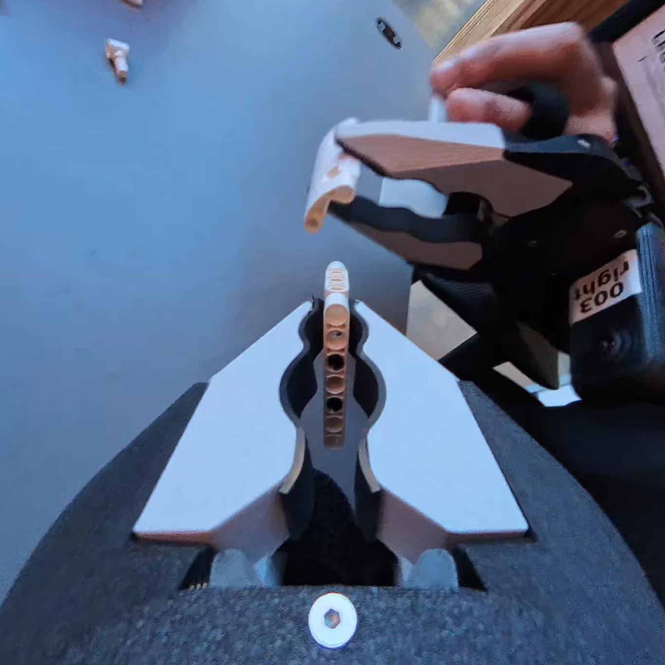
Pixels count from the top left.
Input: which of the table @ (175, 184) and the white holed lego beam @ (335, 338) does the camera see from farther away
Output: I think the table.
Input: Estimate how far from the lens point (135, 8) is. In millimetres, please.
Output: Estimated at 215 mm.
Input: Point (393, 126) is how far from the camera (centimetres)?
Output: Around 15.2 cm.
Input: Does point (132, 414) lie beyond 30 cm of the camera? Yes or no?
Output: no
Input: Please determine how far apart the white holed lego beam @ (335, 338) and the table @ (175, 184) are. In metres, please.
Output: About 0.126 m.
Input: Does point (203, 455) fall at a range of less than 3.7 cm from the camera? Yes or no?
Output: no
